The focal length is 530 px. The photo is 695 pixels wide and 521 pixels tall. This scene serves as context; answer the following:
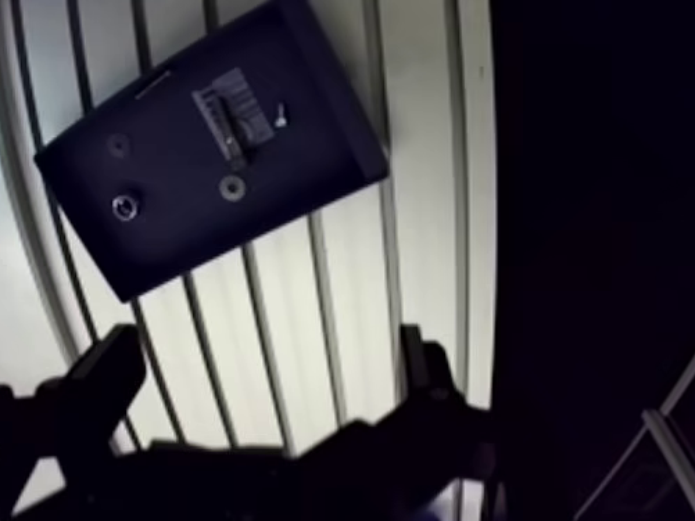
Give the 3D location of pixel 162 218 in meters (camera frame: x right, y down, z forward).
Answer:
(-0.128, -0.030, 0.355)

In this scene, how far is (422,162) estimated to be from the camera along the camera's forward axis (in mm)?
340

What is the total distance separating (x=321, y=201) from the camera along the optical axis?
0.33 meters

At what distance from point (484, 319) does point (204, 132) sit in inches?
9.44

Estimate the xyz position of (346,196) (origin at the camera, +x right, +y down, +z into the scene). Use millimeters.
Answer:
(-1, -39, 321)

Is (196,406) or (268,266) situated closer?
(268,266)

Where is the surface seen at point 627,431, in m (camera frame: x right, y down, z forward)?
(1.029, 0.627, 1.686)

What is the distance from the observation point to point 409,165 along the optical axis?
341 millimetres

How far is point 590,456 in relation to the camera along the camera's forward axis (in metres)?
1.74

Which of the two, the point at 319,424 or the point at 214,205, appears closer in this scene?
the point at 214,205

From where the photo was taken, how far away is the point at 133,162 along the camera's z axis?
0.34 meters

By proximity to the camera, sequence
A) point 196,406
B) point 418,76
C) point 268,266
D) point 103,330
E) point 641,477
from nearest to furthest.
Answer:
point 418,76 → point 268,266 → point 103,330 → point 196,406 → point 641,477

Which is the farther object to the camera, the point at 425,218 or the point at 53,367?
the point at 53,367

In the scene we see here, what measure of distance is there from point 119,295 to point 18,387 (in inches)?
7.26

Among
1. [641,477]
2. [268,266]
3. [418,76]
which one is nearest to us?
[418,76]

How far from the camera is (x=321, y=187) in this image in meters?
0.34

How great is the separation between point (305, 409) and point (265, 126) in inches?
8.99

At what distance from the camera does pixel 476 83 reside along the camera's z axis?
0.32 meters

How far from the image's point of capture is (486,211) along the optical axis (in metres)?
0.35

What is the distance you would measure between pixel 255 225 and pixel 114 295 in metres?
0.14

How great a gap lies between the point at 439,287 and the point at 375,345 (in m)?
0.07

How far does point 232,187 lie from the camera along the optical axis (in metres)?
0.35

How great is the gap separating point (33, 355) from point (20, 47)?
25.7cm
